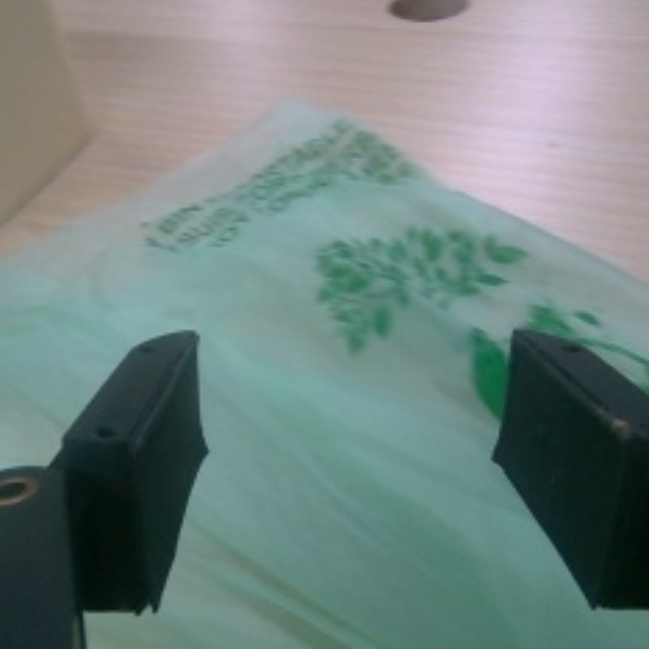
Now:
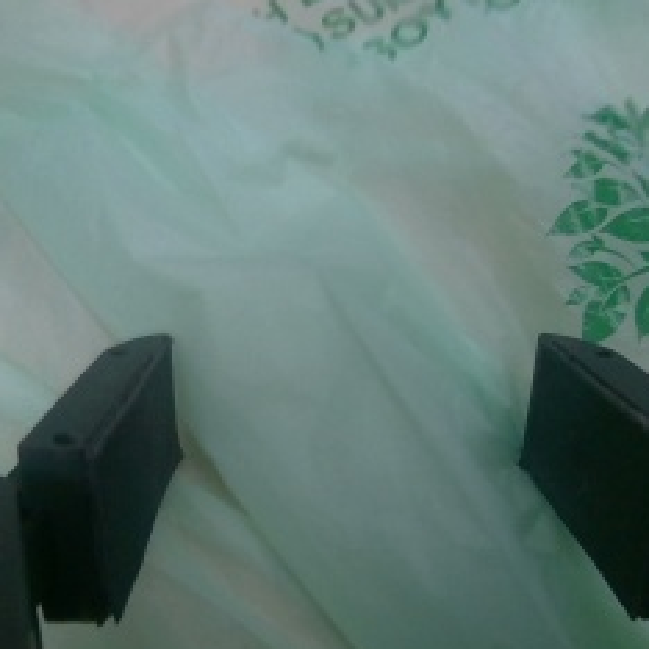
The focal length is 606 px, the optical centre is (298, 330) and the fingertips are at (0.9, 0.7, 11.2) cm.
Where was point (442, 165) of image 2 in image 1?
[258, 297]
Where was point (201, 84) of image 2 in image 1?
[111, 290]
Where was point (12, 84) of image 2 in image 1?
[1, 320]
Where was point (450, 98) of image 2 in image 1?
[256, 262]
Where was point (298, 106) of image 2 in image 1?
[169, 287]
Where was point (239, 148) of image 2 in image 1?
[140, 318]
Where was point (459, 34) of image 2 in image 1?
[256, 228]
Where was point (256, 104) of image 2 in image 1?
[146, 292]
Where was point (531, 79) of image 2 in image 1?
[302, 238]
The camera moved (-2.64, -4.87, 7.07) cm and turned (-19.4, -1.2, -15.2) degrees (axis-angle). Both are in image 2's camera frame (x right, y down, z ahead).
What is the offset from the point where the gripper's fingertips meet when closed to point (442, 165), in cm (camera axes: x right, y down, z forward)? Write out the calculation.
Same point in image 1: (258, 297)
Lens distortion: small
With the camera's turn undone = (258, 297) rotated by (19.4, 1.2, 15.2) degrees = (308, 73)
Shift in x = 308 - 442 = -134 px
Pixels from centre = 308 - 298 = 10 px
Depth = (focal length * move right - pixels from centre * move ahead) / shift = (606 * (-2.64) - 10 * 7.07) / (-134) = (-1599.84 - 70.7) / (-134) = -1670.54 / (-134) = 12.5 cm
Right of the camera = (x - centre x) * depth / focal length = (442 - 298) * 12.5 / 606 = 3.0 cm
Down from the camera = (y - centre y) * depth / focal length = (165 - 330) * 12.5 / 606 = -3.4 cm
Offset = (right, down, depth) - fingertips = (3.0, -3.4, 12.5) - (0.9, 0.7, 11.2) = (2.1, -4.1, 1.3) cm
Would closing now pinch that exact spot? no
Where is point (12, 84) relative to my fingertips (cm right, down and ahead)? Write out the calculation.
Same point in image 1: (1, 320)
Lens distortion: small
With the camera's turn undone = (1, 320) rotated by (19.4, 1.2, 15.2) degrees = (33, 24)
Shift in y = 24 - 84 = -60 px
Pixels from centre = 24 - 330 = -306 px
Depth = (focal length * move down - pixels from centre * move ahead) / shift = (606 * (-4.87) - (-306) * 7.07) / (-60) = (-2951.22 - (-2163.42)) / (-60) = -787.8 / (-60) = 13.1 cm
Right of the camera = (x - centre x) * depth / focal length = (12 - 298) * 13.1 / 606 = -6.2 cm
Down from the camera = (y - centre y) * depth / focal length = (84 - 330) * 13.1 / 606 = -5.3 cm
Offset = (right, down, depth) - fingertips = (-6.2, -5.3, 13.1) - (0.9, 0.7, 11.2) = (-7.1, -6.0, 1.9) cm
Would closing now pinch that exact spot? no
